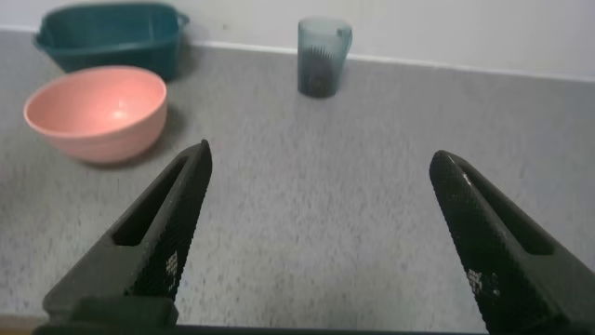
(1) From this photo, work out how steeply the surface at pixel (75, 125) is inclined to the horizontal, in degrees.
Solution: 55
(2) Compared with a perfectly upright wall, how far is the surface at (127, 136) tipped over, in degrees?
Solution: 16
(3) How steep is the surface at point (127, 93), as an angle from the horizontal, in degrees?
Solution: 62
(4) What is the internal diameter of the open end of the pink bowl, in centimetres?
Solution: 14.0
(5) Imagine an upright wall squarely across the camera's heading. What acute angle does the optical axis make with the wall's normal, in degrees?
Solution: 43
